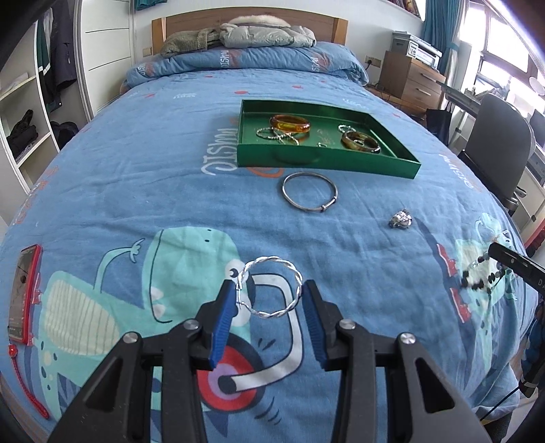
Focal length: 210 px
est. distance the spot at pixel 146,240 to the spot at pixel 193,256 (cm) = 6
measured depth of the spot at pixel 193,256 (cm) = 19
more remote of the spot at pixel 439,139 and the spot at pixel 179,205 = spot at pixel 439,139
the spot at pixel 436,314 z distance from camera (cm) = 16
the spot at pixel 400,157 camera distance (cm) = 32
